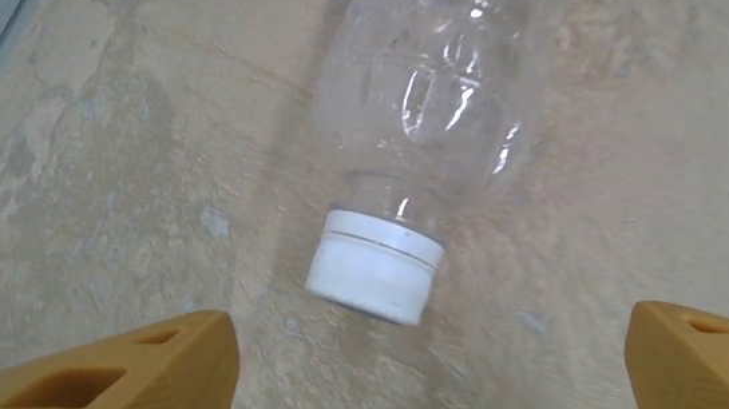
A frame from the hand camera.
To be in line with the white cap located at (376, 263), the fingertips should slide 1.2 cm left.
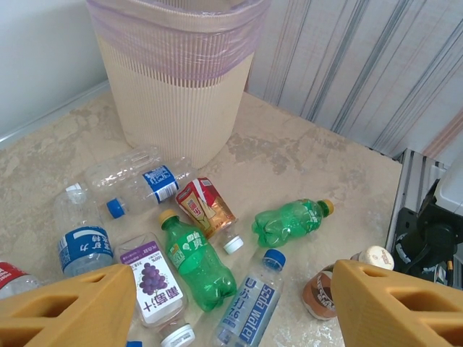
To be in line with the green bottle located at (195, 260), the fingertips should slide 4.8 cm left.
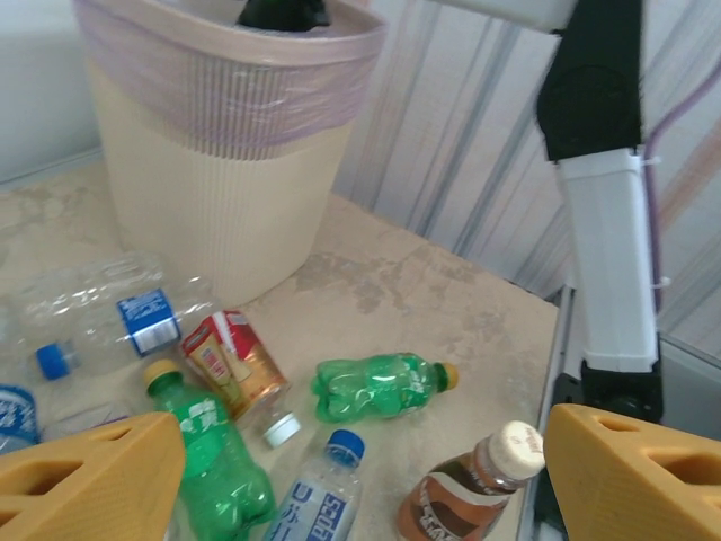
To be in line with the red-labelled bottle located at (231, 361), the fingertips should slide 11.2 cm left.
